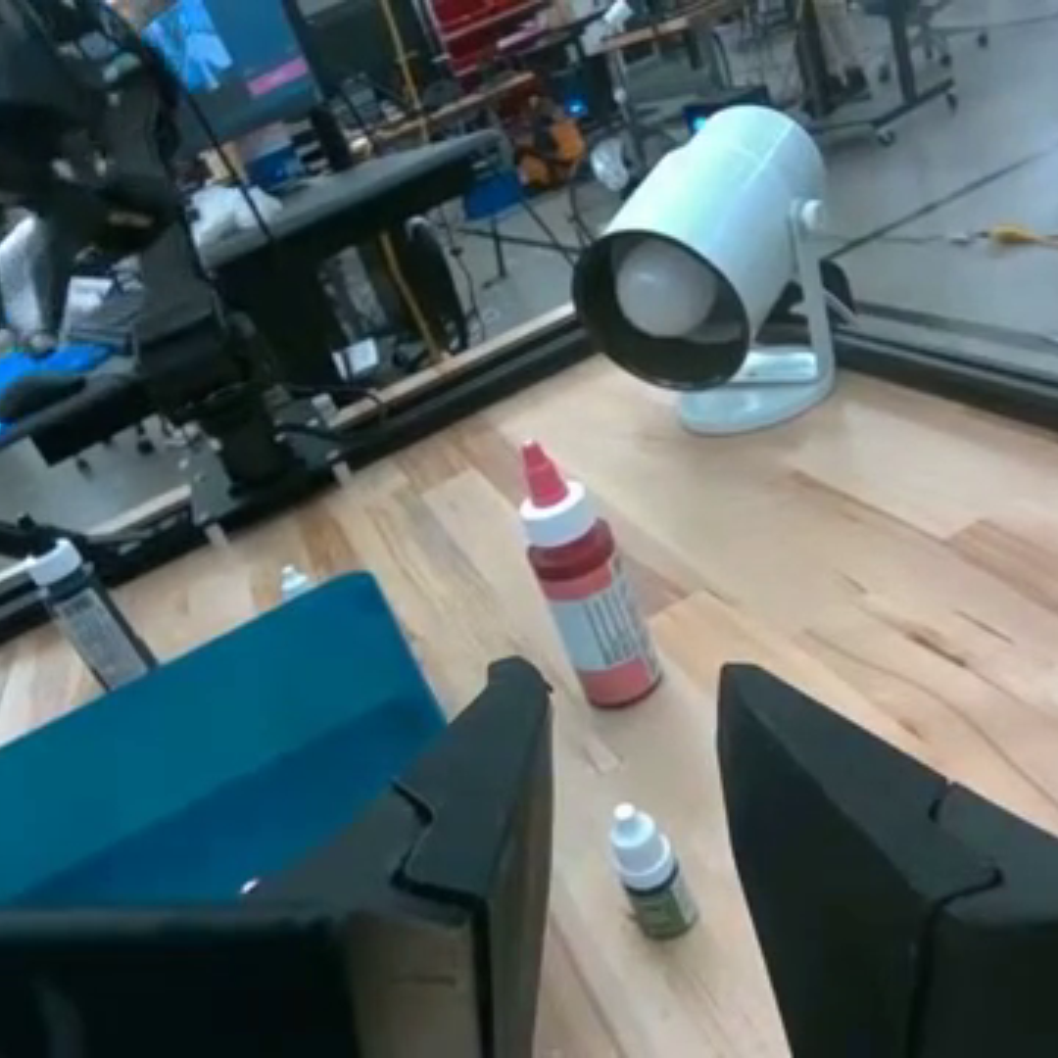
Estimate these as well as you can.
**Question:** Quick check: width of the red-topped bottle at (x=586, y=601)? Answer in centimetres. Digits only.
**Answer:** 3.4

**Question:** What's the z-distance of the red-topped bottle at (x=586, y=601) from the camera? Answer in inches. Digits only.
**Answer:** 14.9

